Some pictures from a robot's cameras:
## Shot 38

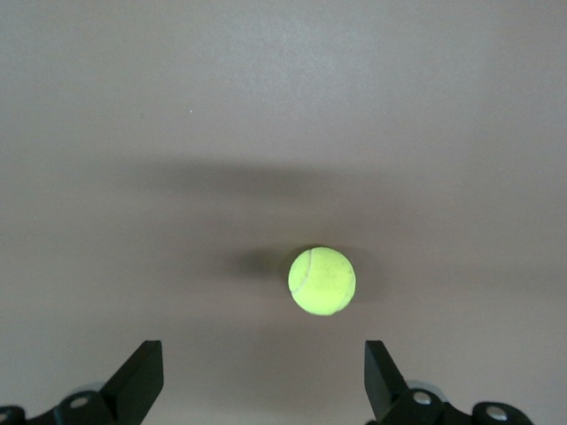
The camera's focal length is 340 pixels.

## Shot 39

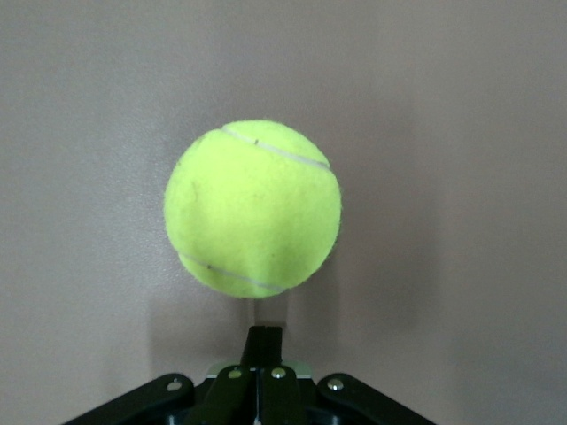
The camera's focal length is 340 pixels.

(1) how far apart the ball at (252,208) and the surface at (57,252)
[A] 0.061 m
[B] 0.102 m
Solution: [B]
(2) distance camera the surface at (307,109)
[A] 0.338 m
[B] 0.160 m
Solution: [B]
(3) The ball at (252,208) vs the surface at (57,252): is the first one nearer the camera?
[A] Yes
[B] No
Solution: [A]
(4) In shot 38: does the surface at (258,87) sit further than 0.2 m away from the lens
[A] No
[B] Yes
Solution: [B]
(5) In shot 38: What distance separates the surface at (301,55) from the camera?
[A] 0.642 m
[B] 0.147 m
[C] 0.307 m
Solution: [C]
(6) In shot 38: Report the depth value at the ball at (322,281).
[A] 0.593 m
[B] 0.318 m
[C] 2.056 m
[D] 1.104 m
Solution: [B]
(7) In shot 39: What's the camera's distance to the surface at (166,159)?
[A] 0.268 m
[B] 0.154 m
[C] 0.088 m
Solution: [B]
